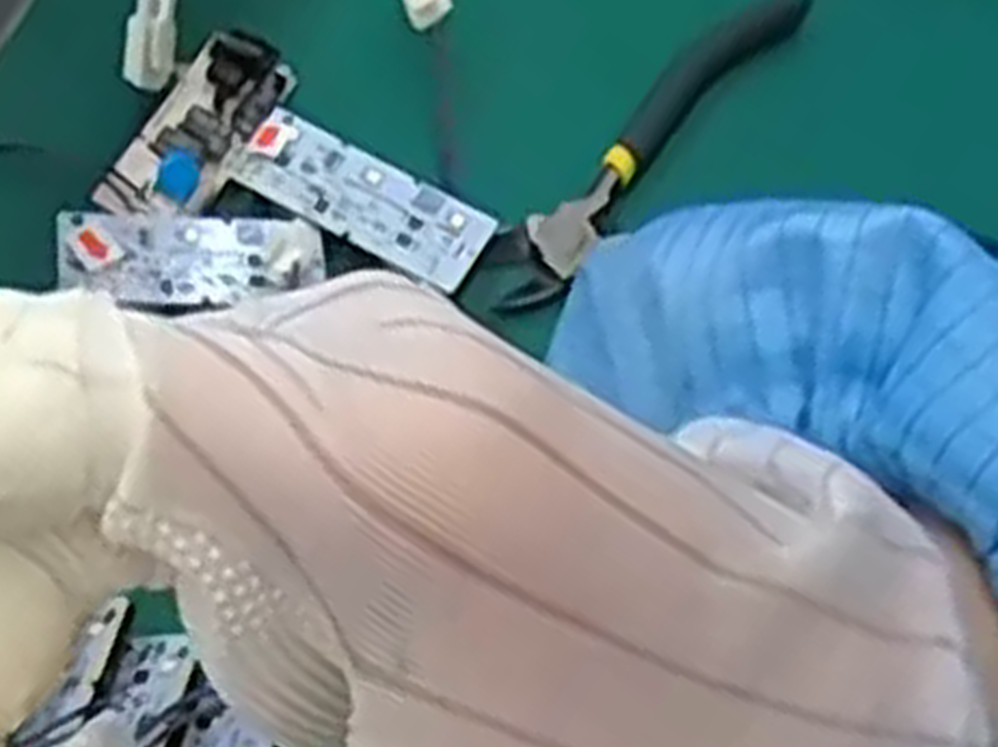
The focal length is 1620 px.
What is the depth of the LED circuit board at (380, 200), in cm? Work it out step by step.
Edges: (248, 140), (478, 260)
Actual size ≈ 6.4 cm
Size in the image = √((478 − 248)² + (260 − 140)²) = 259 px
Depth = focal length × actual size / size in the image = 1620 × 6.4 / 259 = 40.0 cm
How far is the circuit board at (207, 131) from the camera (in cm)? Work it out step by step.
Edges: (264, 39), (135, 213)
Actual size ≈ 5.4 cm
Size in the image = √((264 − 135)² + (213 − 39)²) = 217 px
Depth = focal length × actual size / size in the image = 1620 × 5.4 / 217 = 40.3 cm
